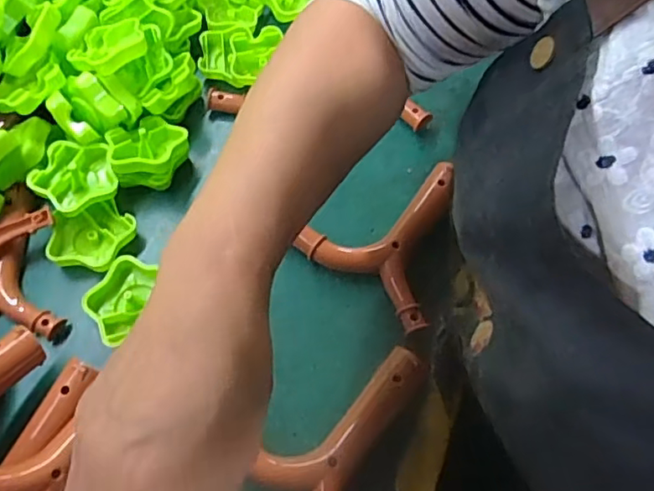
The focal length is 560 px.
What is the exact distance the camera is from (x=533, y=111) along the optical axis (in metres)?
0.26

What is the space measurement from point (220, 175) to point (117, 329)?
21.7cm

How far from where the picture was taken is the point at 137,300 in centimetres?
42.6

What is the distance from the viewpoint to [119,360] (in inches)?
9.01

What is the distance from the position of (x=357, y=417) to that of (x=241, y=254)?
0.19 meters

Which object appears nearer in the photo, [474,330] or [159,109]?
[474,330]

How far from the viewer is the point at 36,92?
44.2 centimetres

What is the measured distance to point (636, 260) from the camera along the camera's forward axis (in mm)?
233

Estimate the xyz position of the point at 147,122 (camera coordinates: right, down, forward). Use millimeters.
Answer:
(-162, -110, 481)

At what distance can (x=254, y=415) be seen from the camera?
0.733 feet

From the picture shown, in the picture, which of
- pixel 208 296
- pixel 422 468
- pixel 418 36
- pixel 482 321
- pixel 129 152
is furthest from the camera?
pixel 129 152

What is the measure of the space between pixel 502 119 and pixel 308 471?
9.68 inches

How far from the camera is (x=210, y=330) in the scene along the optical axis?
0.22 meters

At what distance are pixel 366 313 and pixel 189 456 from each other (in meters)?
0.25

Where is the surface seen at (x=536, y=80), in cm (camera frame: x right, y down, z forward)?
(9.8, -7.9, 26.3)

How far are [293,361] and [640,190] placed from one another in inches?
10.63

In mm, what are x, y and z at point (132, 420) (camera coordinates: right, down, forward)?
(-70, 61, 202)

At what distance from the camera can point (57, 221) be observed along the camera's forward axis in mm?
445

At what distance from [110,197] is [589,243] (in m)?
0.36

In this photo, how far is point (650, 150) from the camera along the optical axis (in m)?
0.23

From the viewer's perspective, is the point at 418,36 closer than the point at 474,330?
Yes

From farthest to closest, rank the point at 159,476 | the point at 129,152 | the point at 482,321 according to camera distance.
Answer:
the point at 129,152 → the point at 482,321 → the point at 159,476
